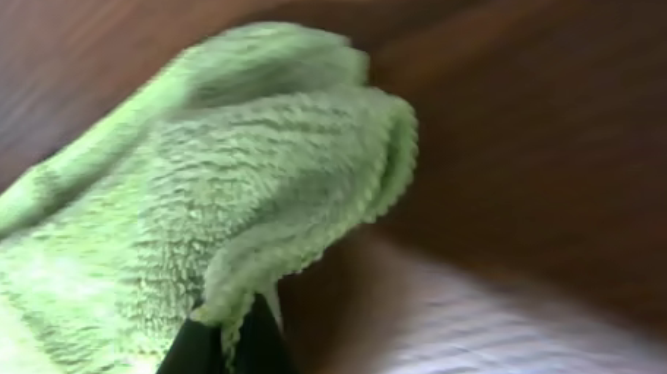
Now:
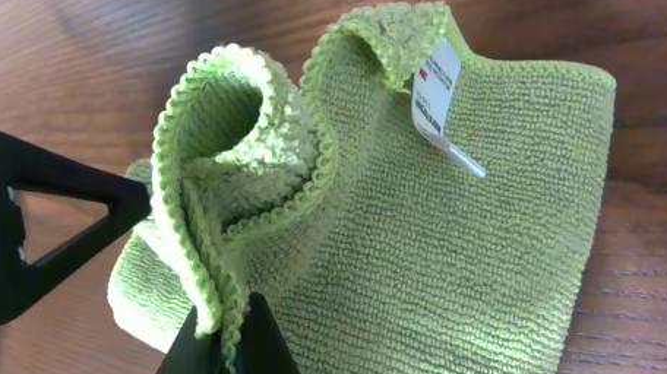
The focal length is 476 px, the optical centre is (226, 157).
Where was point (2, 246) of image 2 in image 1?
moved
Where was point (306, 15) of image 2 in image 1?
out of view
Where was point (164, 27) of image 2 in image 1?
out of view
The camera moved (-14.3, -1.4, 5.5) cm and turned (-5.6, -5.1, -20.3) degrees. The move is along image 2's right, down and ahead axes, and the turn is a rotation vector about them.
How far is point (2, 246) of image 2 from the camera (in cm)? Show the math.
Same point in image 1: it moved, so can't triangulate
Depth ~ 15.2 cm
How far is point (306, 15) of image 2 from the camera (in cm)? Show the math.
Same point in image 1: out of view, so can't triangulate
Depth ~ 20.9 cm
